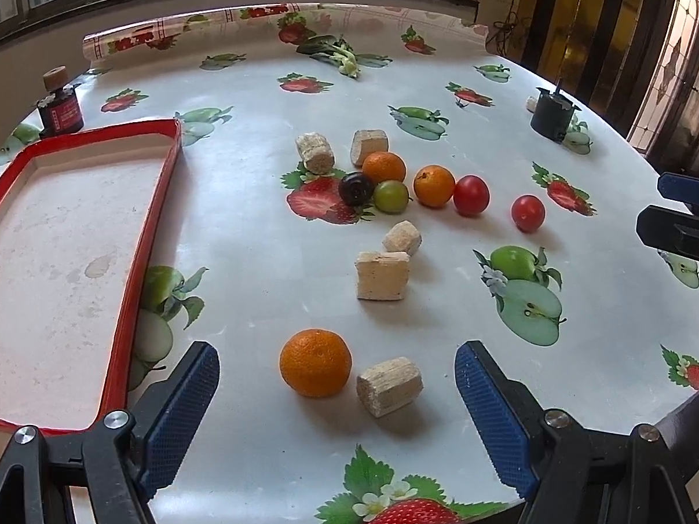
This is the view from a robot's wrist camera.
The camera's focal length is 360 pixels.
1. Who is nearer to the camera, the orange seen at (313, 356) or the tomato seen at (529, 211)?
The orange.
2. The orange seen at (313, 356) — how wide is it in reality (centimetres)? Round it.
4 cm.
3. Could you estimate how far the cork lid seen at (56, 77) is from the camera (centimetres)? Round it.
30 cm.
